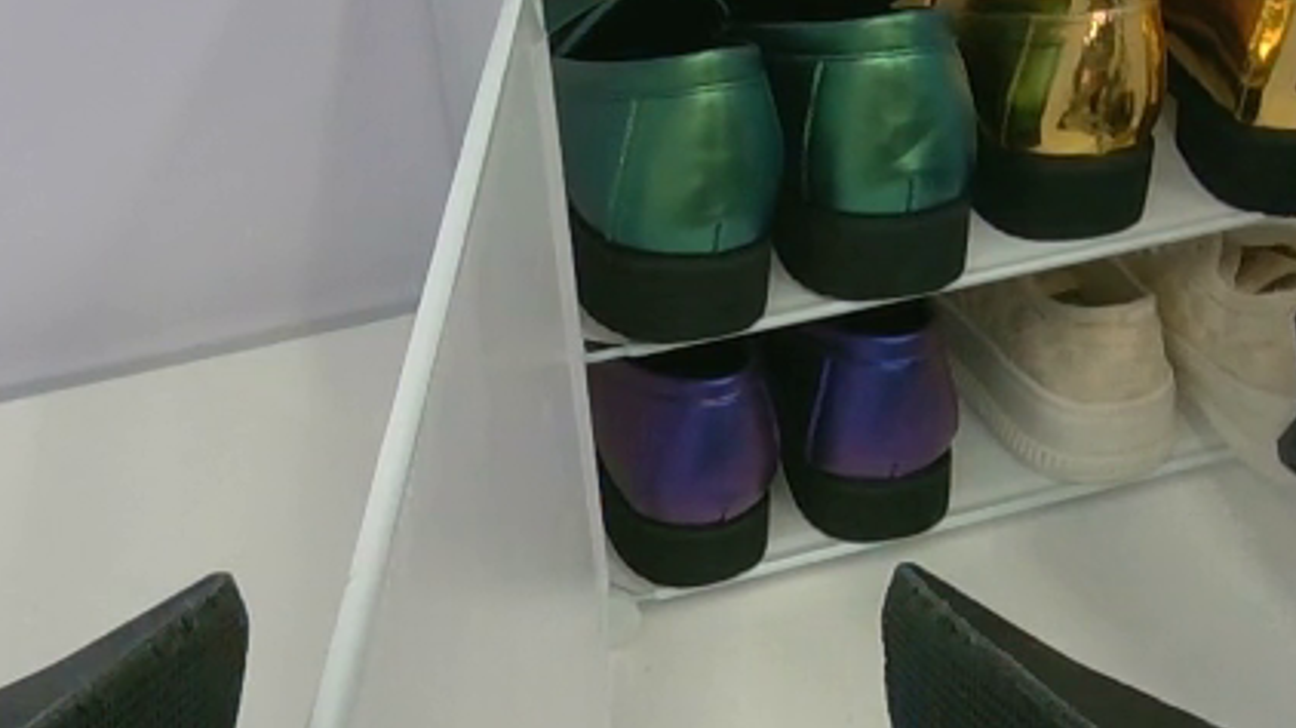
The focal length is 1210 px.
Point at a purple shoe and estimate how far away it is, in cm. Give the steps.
Position in the image: (867, 400)
Opposite edges: (789, 435), (956, 412)
Span in the image = √((956 - 789)² + (435 - 412)²) = 169 px
True span ≈ 7.5 cm
Depth = focal length × true span / span in the image = 1210 × 7.5 / 169 = 53.7 cm
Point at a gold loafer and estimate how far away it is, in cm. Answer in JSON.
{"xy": [1282, 10], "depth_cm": 45.5}
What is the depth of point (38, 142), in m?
0.646
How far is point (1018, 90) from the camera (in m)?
0.476
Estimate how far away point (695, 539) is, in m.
0.533
